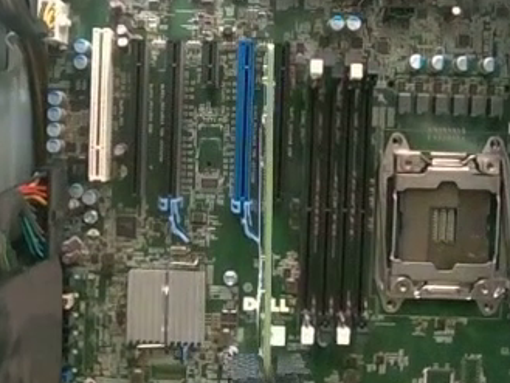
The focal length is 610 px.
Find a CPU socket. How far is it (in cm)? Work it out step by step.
Pixel: (441, 197)
Opposite edges: (442, 152), (442, 298)
Size in the image = 298 - 152 = 146 px
Actual size ≈ 8.3 cm
Depth = focal length * actual size / size in the image = 610 * 8.3 / 146 = 34.7 cm
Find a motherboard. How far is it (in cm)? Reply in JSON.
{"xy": [334, 177], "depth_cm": 34.9}
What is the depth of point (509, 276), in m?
0.346
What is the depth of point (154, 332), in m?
0.346
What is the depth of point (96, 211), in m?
0.356
